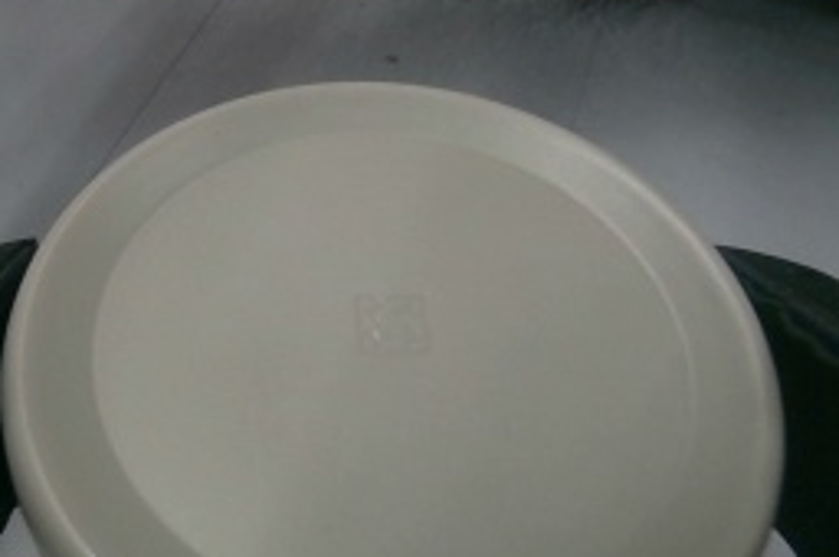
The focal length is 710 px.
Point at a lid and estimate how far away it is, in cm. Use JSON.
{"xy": [391, 394], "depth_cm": 7.3}
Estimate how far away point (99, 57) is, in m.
0.168
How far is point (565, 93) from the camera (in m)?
0.167
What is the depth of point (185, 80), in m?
0.165
